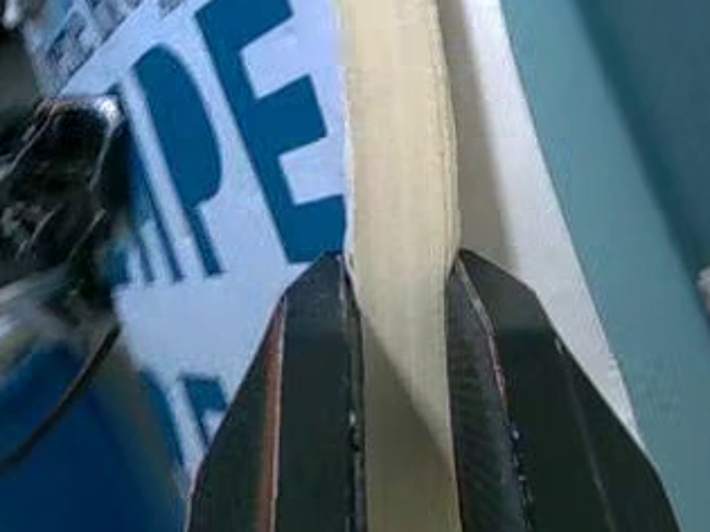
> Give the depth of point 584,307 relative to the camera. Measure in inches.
about 5.0 in
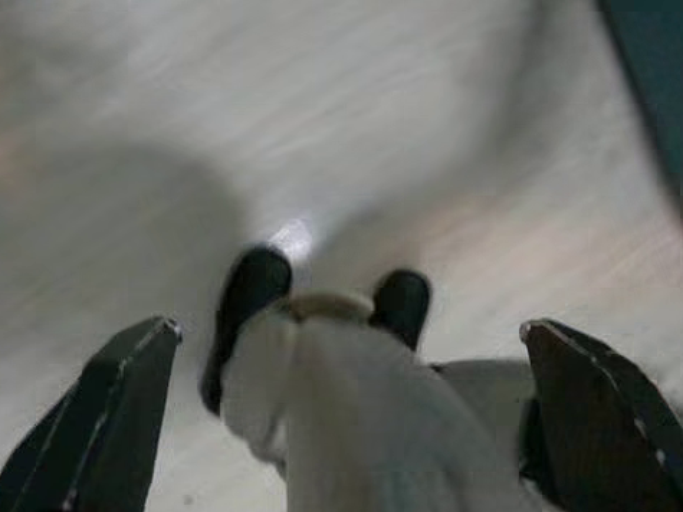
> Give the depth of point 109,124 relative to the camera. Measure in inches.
about 22.4 in
